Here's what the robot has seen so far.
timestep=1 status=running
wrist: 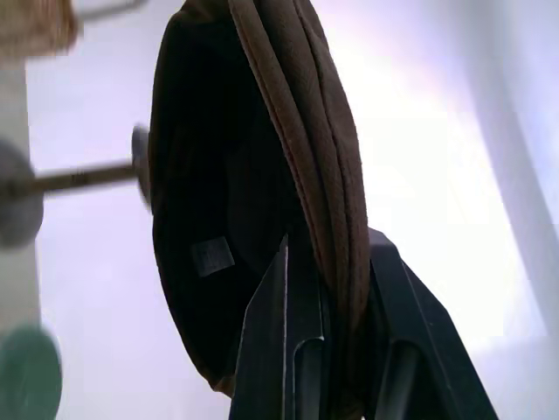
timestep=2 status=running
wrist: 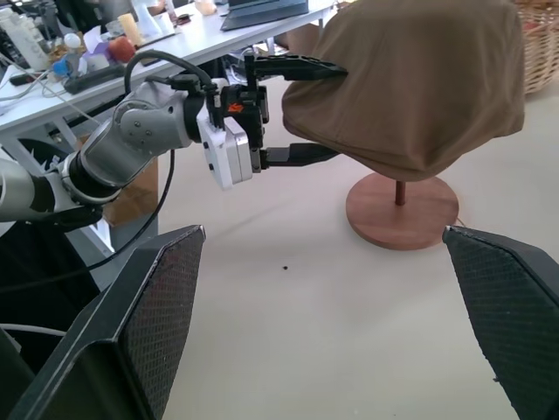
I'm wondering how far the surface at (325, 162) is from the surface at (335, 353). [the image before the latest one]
36 mm
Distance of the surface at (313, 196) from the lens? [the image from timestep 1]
64 mm
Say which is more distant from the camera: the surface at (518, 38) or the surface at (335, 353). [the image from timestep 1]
the surface at (518, 38)
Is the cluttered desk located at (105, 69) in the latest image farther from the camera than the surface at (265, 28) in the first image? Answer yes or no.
yes
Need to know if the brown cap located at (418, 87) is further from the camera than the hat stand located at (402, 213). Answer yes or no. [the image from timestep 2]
no
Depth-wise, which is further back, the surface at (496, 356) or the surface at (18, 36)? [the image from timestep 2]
the surface at (18, 36)
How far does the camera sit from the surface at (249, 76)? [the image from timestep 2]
311 mm
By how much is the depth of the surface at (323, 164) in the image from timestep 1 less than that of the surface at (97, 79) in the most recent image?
1010 mm
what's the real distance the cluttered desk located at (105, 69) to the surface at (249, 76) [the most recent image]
964 mm
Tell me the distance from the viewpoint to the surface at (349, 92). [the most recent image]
305 mm
